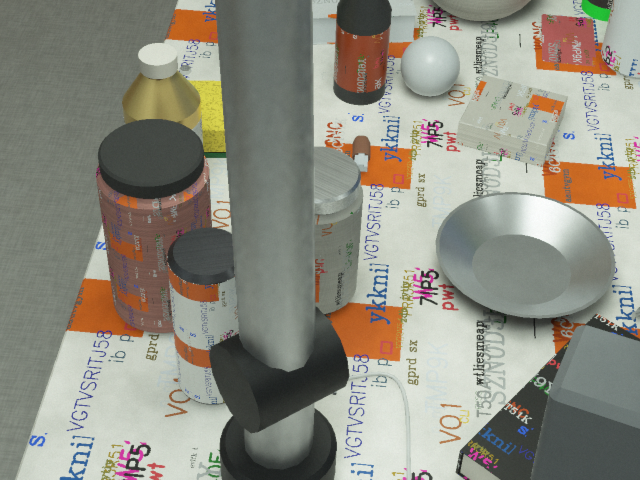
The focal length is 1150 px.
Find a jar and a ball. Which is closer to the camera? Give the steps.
Jar: pixel (149, 212), depth ~ 78.8 cm
Ball: pixel (430, 66), depth ~ 106.8 cm
Comparison: 78.8 < 106.8
Closer: jar
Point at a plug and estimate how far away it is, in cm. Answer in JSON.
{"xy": [361, 152], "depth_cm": 102.6}
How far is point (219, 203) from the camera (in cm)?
99.1
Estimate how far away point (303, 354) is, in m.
0.686
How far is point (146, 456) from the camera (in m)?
0.801
